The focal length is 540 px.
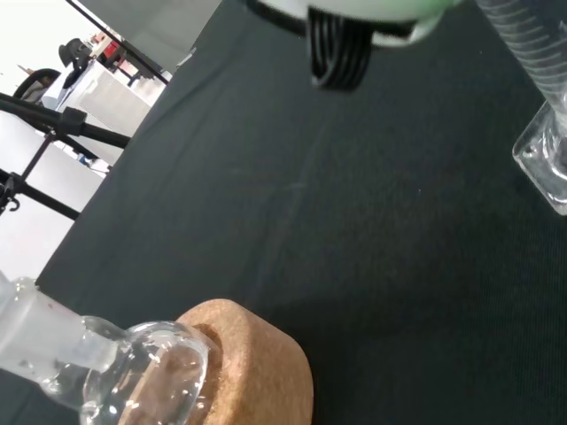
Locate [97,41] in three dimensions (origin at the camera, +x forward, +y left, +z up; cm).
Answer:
(526.2, 182.0, 166.4)

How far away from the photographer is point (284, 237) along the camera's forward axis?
26.4 cm

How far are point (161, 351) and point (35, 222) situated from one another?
216.9cm

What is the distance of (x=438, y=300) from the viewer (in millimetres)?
167

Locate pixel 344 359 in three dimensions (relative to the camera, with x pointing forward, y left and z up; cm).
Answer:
(18.2, -2.0, -4.9)

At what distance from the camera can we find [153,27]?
7.425ft

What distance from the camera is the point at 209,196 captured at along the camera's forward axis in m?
0.383

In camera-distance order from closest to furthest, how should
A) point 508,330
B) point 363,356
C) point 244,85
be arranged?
point 508,330, point 363,356, point 244,85

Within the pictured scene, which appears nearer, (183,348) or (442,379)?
(442,379)

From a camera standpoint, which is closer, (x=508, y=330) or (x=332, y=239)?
(x=508, y=330)

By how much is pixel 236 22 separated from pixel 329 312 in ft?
1.923

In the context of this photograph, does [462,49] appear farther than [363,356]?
Yes

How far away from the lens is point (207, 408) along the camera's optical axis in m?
0.165

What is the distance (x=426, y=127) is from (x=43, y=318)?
0.162 m

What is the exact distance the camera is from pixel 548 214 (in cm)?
15.6

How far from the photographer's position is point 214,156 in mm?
430

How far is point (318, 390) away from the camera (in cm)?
18.3

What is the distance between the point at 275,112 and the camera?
15.10 inches

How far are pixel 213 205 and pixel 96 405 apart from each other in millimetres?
206

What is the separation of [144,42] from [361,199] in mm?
2314

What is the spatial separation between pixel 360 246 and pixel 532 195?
69 mm

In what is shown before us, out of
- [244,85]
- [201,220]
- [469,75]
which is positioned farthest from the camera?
[244,85]

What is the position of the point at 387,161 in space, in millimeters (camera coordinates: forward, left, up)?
(236, -44, 23)
